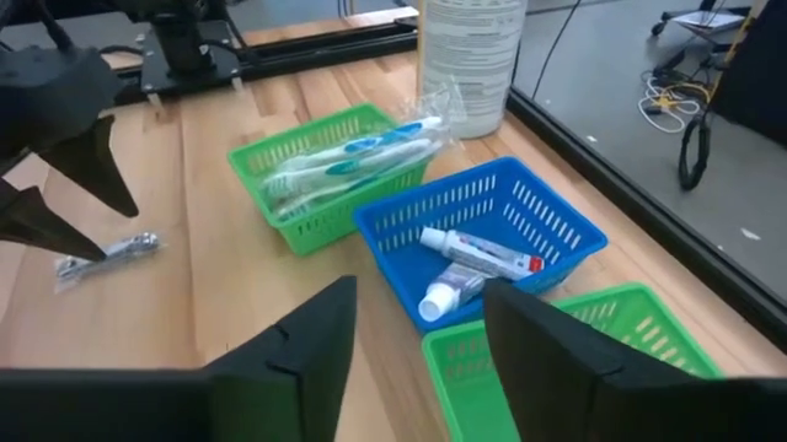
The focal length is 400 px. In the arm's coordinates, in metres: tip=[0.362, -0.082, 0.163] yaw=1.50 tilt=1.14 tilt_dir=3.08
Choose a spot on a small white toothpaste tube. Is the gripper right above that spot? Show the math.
Small white toothpaste tube: at (504, 263)
Spot straight below the gripper: below the image
Offset right in the image ≈ 0.076 m
Offset up in the image ≈ 0.138 m
Image right, in the arm's axes = (cos(yaw), sin(yaw)) = (cos(1.50), sin(1.50)) = (0.071, 0.997)
Image up, in the arm's axes = (-sin(yaw), cos(yaw)) = (-0.997, 0.071)
Move = offset right · image right + offset up · image up = 0.076 · (0.071, 0.997) + 0.138 · (-0.997, 0.071) = (-0.132, 0.086) m
New position = tip + move = (0.362, -0.082) + (-0.132, 0.086) = (0.230, 0.004) m
Length of the move = √((-0.132)² + 0.086²) = 0.158 m
Lined up (within 0.02 m)? 0.158 ≥ 0.02, so no
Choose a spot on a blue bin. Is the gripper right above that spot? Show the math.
Blue bin: at (490, 201)
Spot straight below the gripper: below the image
Offset right in the image ≈ 0.075 m
Offset up in the image ≈ 0.203 m
Image right, in the arm's axes = (cos(yaw), sin(yaw)) = (cos(1.50), sin(1.50)) = (0.071, 0.997)
Image up, in the arm's axes = (-sin(yaw), cos(yaw)) = (-0.997, 0.071)
Move = offset right · image right + offset up · image up = 0.075 · (0.071, 0.997) + 0.203 · (-0.997, 0.071) = (-0.197, 0.089) m
New position = tip + move = (0.362, -0.082) + (-0.197, 0.089) = (0.165, 0.007) m
Length of the move = √((-0.197)² + 0.089²) = 0.216 m
Lined up (within 0.02 m)? 0.216 ≥ 0.02, so no
